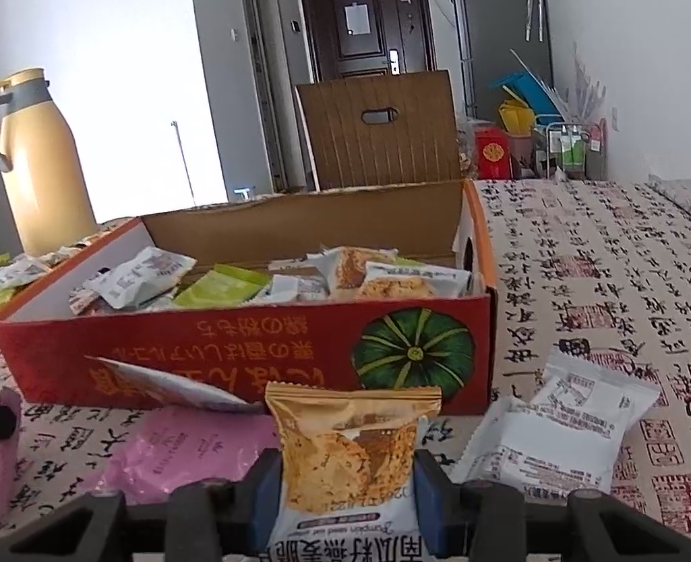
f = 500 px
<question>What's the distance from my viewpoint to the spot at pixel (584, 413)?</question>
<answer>about 20.0 centimetres</answer>
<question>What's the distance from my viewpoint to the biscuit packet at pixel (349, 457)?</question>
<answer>about 12.8 centimetres</answer>
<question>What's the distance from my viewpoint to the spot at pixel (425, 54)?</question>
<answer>about 436.7 centimetres</answer>
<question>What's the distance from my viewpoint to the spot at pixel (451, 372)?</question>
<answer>about 23.4 centimetres</answer>
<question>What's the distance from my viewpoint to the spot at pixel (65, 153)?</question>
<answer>about 69.9 centimetres</answer>
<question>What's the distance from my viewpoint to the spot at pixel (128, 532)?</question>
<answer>about 7.8 centimetres</answer>
